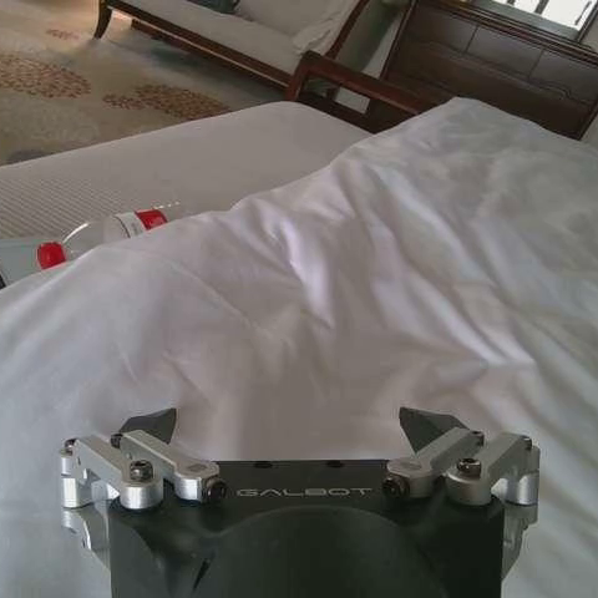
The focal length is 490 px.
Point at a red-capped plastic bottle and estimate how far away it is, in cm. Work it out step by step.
Location: (117, 227)
Endpoints: (37, 257), (178, 203)
Apparent size = sqrt((178 - 37)^2 + (257 - 203)^2) = 151 px
True size: about 18.5 cm
Depth = focal length * true size / apparent size = 490 * 18.5 / 151 = 60.0 cm
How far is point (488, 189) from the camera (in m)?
0.712
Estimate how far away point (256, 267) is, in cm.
34.4
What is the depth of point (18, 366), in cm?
21.0
